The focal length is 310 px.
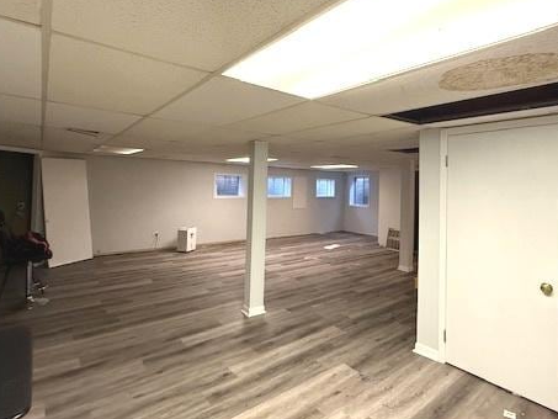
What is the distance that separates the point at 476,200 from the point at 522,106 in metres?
0.83

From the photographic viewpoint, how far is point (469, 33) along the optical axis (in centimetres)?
106

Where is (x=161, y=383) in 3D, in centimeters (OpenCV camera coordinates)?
(-89, 133, 264)

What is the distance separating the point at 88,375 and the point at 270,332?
5.30 feet

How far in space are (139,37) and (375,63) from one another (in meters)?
1.01

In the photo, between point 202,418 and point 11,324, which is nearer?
point 202,418

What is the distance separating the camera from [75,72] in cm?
156

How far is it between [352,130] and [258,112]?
41.2 inches

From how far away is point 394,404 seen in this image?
234cm

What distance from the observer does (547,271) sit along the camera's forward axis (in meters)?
2.18

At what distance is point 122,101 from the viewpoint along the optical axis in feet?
6.88

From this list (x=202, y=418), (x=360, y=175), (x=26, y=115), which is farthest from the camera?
(x=360, y=175)

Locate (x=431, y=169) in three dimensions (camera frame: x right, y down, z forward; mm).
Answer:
(1458, -388, 2830)

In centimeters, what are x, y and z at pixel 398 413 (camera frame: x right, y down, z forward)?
(84, 140, 226)

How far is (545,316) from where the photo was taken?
7.26ft

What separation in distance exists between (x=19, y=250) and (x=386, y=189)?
720cm

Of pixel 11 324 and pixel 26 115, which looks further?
pixel 11 324

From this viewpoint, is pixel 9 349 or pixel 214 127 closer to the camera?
pixel 9 349

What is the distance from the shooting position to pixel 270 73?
61.6 inches

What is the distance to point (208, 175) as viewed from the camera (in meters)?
8.10

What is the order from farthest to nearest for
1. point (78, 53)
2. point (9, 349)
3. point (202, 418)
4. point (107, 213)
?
point (107, 213) > point (202, 418) > point (9, 349) > point (78, 53)

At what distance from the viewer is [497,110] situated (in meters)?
2.12

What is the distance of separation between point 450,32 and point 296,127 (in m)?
1.88
